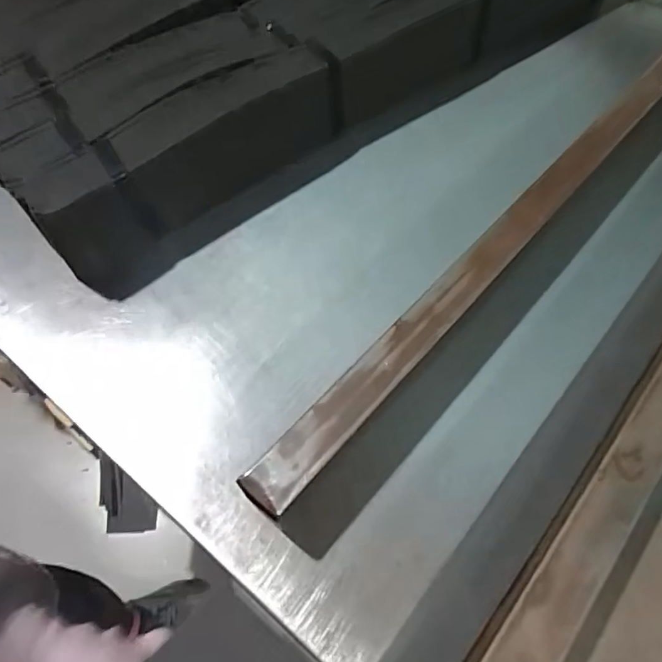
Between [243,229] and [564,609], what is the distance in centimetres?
45.9

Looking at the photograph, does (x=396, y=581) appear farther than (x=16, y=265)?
No

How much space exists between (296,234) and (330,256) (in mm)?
51

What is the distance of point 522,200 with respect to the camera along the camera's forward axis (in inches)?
20.44

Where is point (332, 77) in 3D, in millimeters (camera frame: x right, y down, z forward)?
(1, -304, 569)

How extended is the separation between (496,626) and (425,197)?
480 mm

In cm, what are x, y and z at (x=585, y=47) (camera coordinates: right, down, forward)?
(41.7, -46.8, 79.8)

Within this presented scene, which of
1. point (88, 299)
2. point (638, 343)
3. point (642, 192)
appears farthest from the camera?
point (642, 192)

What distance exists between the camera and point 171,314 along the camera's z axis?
51.8 centimetres

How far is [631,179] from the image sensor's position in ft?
2.19

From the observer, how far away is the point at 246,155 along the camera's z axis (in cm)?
59.4

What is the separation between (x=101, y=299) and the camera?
522 millimetres

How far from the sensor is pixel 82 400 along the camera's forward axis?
1.583 ft

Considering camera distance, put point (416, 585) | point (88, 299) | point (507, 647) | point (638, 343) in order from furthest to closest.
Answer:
1. point (88, 299)
2. point (638, 343)
3. point (416, 585)
4. point (507, 647)

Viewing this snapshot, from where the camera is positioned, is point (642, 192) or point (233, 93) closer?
point (233, 93)

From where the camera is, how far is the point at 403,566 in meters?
0.42

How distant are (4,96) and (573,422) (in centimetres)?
66.3

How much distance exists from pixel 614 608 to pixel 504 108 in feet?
2.07

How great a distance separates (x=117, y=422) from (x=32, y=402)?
0.90 m

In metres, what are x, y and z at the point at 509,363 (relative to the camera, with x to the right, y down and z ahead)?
(0.186, 0.032, 0.531)

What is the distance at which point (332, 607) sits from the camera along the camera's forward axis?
41.1 centimetres

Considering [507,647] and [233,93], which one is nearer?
[507,647]

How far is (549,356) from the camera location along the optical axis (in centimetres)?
54.4
